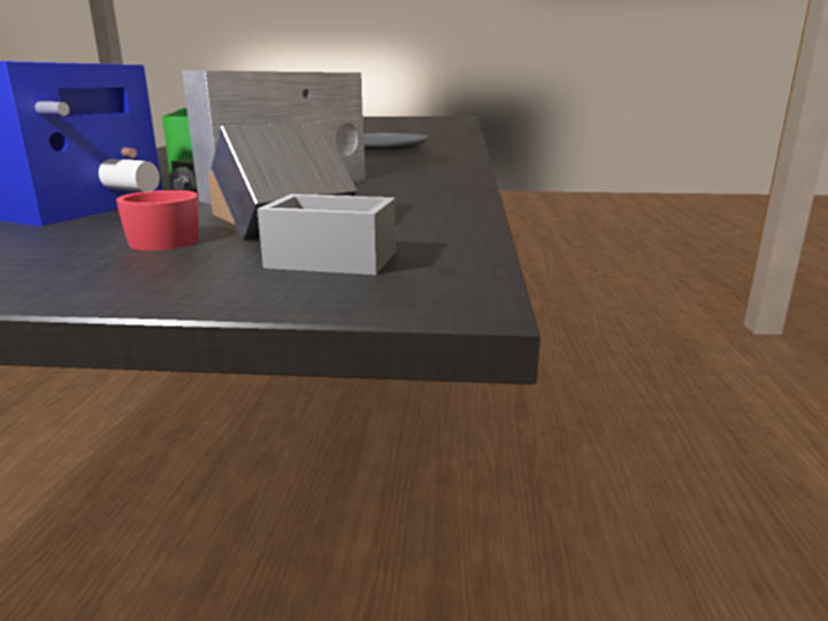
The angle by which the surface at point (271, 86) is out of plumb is 0°.
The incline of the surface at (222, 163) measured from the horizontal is 90°.
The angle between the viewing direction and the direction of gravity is 69°.
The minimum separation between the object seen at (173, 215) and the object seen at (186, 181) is 6.3 inches.
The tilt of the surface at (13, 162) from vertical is 0°.
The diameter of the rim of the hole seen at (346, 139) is 1.5 inches.
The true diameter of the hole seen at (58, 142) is 0.7 inches.
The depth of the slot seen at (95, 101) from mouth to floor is 0.5 inches.
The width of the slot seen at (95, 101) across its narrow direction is 0.9 inches.
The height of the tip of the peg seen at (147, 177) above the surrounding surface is 1.8 inches.
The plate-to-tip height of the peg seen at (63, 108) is 1.1 inches.
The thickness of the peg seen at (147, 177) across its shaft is 1.1 inches.
